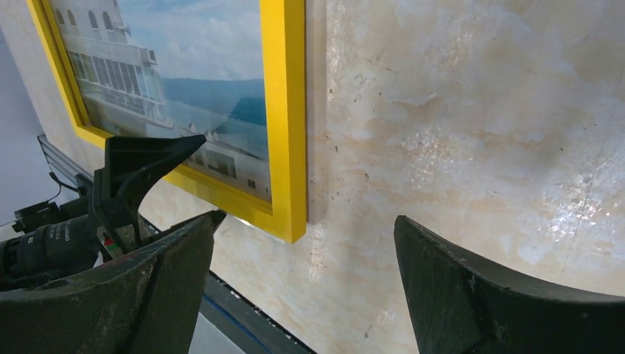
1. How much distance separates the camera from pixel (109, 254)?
8.9 inches.
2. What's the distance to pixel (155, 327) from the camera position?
3.6 inches.
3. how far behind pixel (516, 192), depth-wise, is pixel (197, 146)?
4.8 inches.
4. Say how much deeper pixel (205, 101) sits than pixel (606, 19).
6.7 inches.
